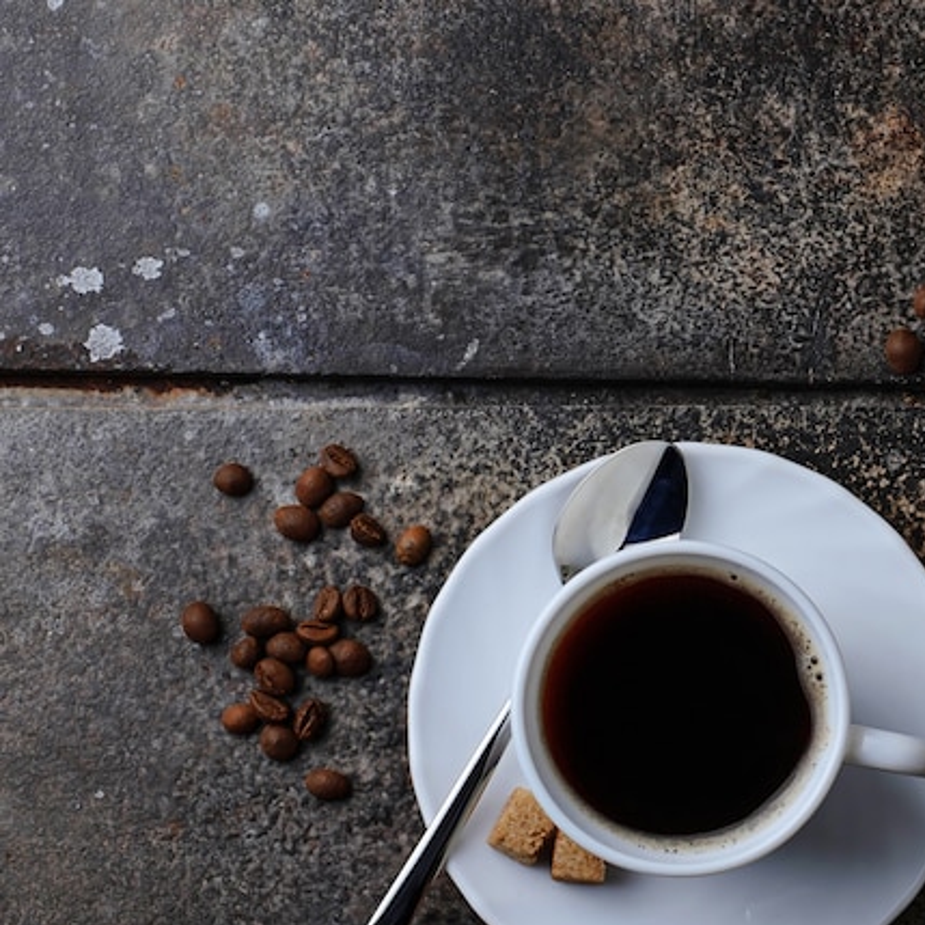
(1) Looking at the black coffee in cup located at (675, 703), how wide is it in centimetres?
Solution: approx. 6.8 cm
(2) I want to know how far the white coffee cup located at (688, 712) is from the camera. Report lengths in centimetres.
Solution: approx. 58.7 cm
(3) Q: distance between the white coffee cup located at (688, 712) and the black coffee in cup located at (675, 703) in centimetres?
Solution: approx. 0.4 cm
